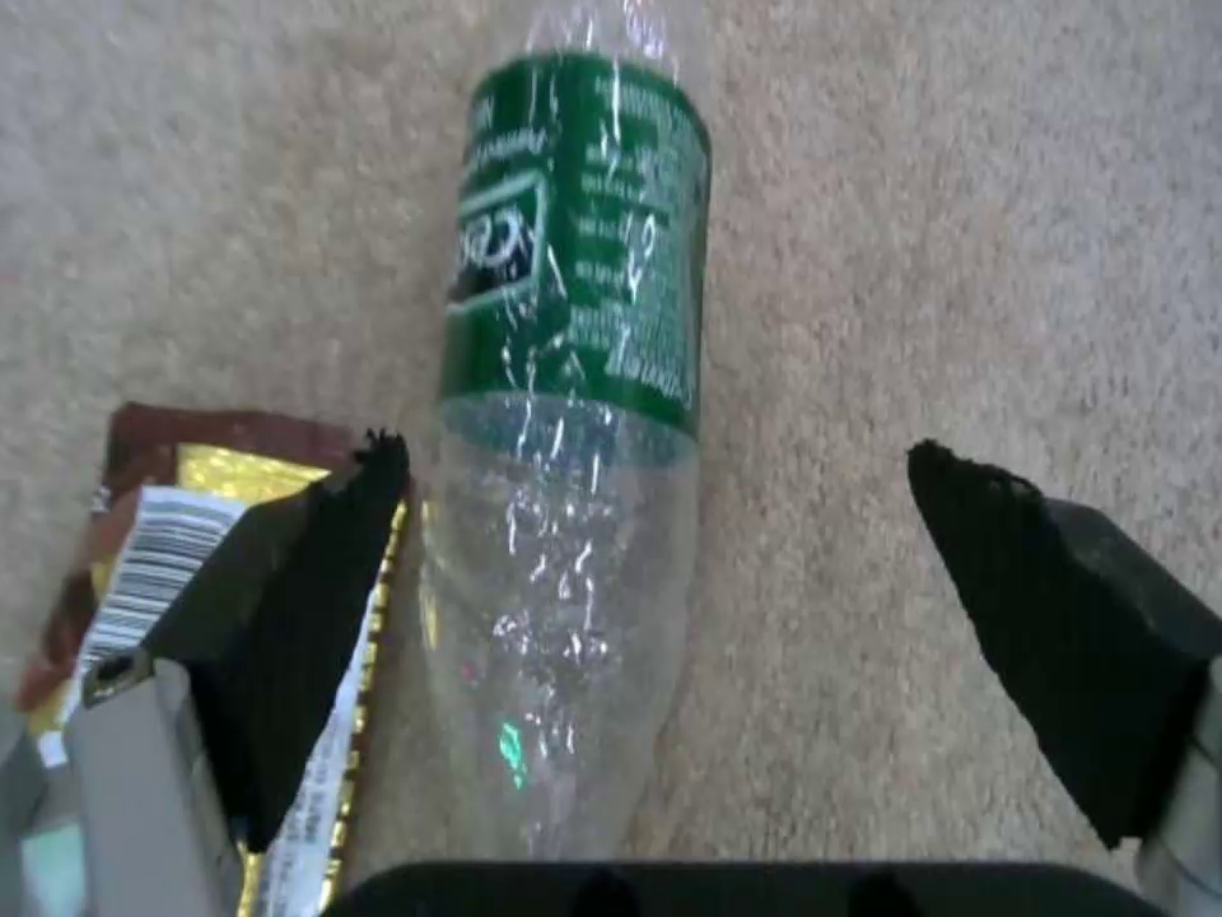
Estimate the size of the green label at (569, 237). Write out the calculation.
True size ~ 5.3 cm
Endpoints: (459, 224), (704, 253)
Size in the image = sqrt((704 - 459)**2 + (253 - 224)**2) = 247 px
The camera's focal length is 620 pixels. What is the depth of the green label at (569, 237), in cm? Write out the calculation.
Depth = focal length * true size / size in the image = 620 * 5.3 / 247 = 13.3 cm
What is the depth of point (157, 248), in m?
0.164
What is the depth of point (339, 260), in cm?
17.3
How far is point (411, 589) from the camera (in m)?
0.159
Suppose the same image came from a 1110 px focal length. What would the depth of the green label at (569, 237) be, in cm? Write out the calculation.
Depth = focal length * true size / size in the image = 1110 * 5.3 / 247 = 23.8 cm
